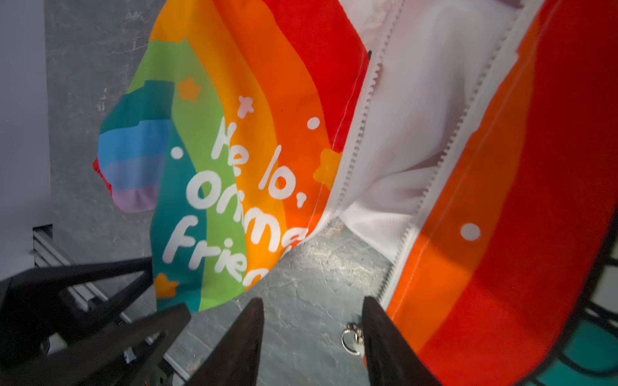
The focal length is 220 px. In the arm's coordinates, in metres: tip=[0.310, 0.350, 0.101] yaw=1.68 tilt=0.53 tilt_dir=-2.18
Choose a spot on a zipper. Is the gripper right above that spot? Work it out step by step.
Zipper: at (503, 59)
Where the gripper would land: (354, 238)
Error right in the image ≈ 0.075 m
Error up in the image ≈ 0.102 m
Image right, in the arm's axes = (cos(yaw), sin(yaw)) = (cos(1.68), sin(1.68)) = (-0.109, 0.994)
Image up, in the arm's axes = (-sin(yaw), cos(yaw)) = (-0.994, -0.109)
Move = error right × image right + error up × image up = 0.075 × (-0.109, 0.994) + 0.102 × (-0.994, -0.109) = (-0.110, 0.063) m
Target = tip + move = (0.310, 0.350) + (-0.110, 0.063) = (0.200, 0.413) m
Length of the move = √((-0.110)² + 0.063²) = 0.127 m
Lined up (within 0.02 m)? 0.127 ≥ 0.02, so no
